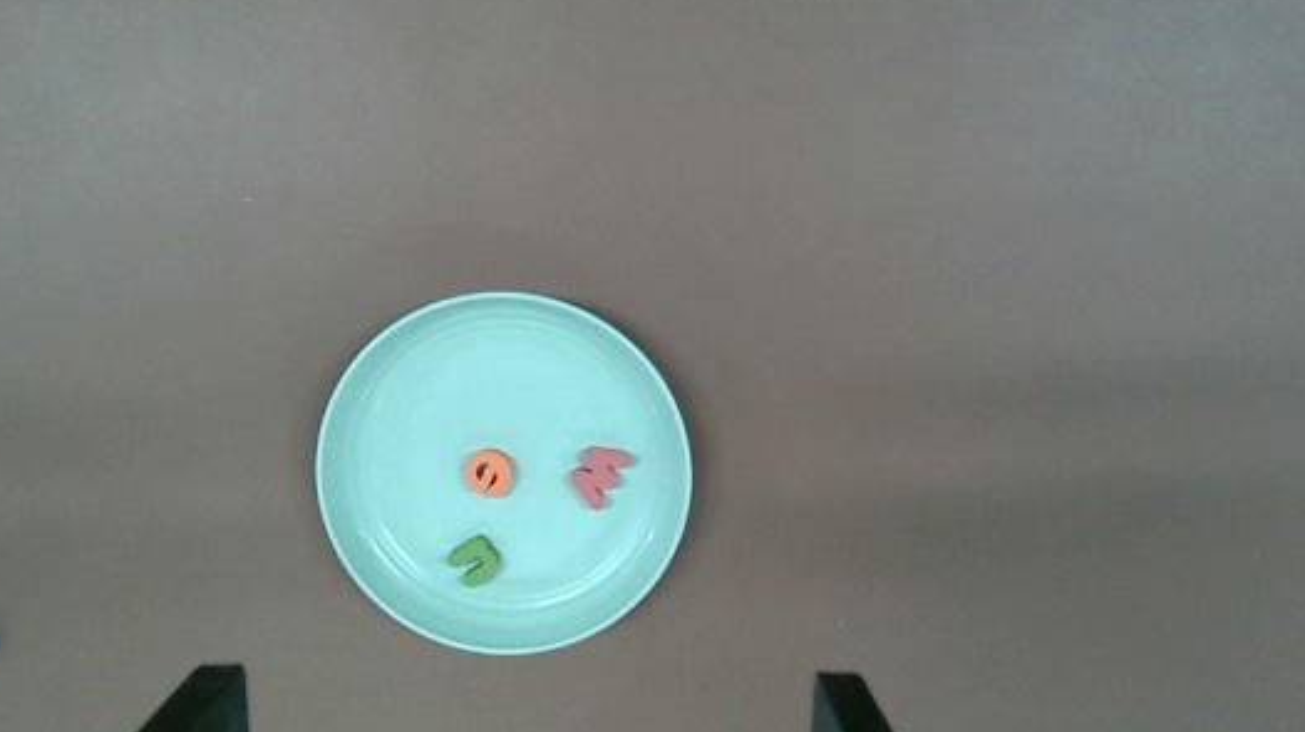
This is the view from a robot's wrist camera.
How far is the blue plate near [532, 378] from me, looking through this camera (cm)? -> That's 51.3 cm.
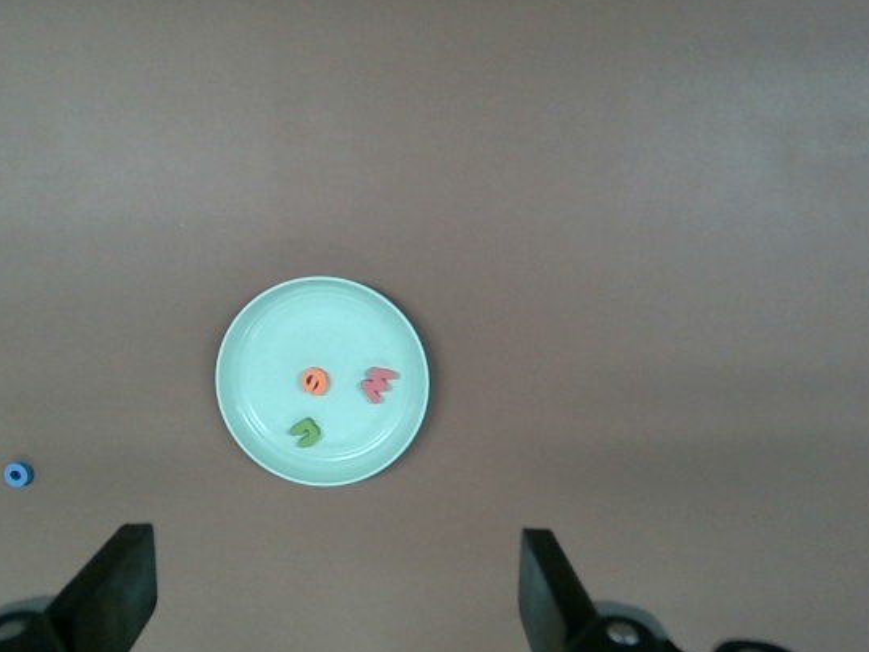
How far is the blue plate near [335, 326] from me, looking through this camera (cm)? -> That's 58.1 cm.
